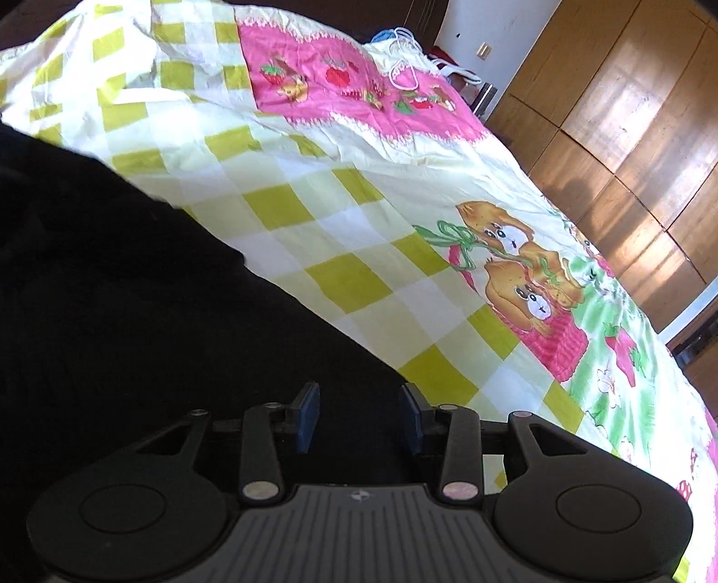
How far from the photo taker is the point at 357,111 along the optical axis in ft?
1.999

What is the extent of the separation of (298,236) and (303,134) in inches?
9.72

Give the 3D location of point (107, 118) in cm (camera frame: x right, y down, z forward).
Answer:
(-31.9, -22.8, 30.5)

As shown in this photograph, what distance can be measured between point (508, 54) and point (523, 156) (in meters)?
0.656

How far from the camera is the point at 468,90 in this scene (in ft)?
4.107

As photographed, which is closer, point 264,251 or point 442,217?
point 264,251

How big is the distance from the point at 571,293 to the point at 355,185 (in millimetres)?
434

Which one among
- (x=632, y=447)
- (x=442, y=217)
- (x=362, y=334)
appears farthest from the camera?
(x=442, y=217)

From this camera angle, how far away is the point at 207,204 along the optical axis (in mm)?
299

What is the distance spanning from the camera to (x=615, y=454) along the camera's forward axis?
11.30 inches

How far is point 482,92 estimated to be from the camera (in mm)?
1277

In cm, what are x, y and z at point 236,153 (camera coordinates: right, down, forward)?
(-14.0, -16.0, 35.4)

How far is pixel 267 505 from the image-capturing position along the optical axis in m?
0.049

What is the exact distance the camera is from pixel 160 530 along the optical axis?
0.037m

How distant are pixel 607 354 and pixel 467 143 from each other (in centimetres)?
65.7

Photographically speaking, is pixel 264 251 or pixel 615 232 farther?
pixel 615 232

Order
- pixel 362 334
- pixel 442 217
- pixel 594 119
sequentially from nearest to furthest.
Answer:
pixel 362 334, pixel 442 217, pixel 594 119

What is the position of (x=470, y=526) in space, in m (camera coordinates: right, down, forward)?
(0.018, 0.037, 0.043)

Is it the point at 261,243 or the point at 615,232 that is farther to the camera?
the point at 615,232

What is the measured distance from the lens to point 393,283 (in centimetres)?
33.2

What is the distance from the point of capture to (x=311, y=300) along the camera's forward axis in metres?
0.274

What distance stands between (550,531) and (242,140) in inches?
17.01

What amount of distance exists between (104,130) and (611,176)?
2.128 m
